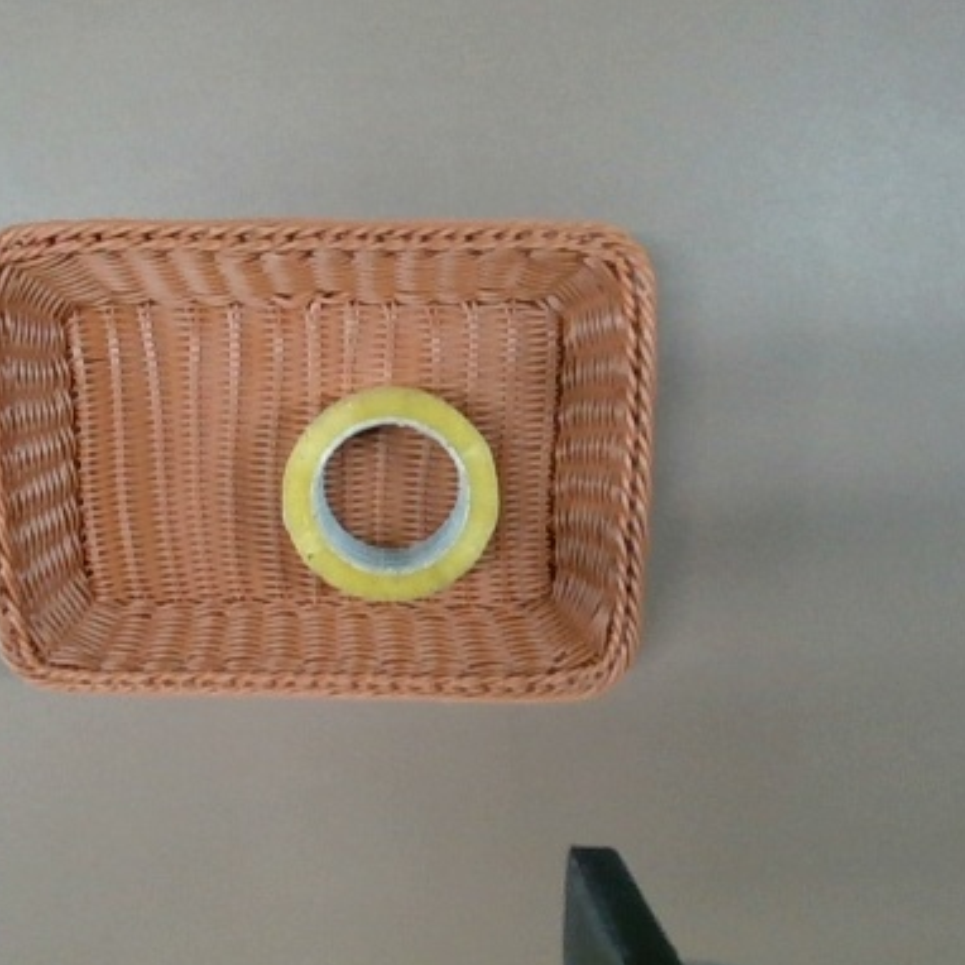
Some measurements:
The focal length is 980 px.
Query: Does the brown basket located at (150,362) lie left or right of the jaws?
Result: left
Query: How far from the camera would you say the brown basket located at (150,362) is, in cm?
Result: 54.7
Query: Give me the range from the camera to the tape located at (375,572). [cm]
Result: 51.6
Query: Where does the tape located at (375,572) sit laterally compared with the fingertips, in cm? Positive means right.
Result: +2.7
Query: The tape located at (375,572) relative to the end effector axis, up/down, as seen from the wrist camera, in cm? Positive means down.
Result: -1.0
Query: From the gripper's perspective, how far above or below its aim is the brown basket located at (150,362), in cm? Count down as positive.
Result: -12.2
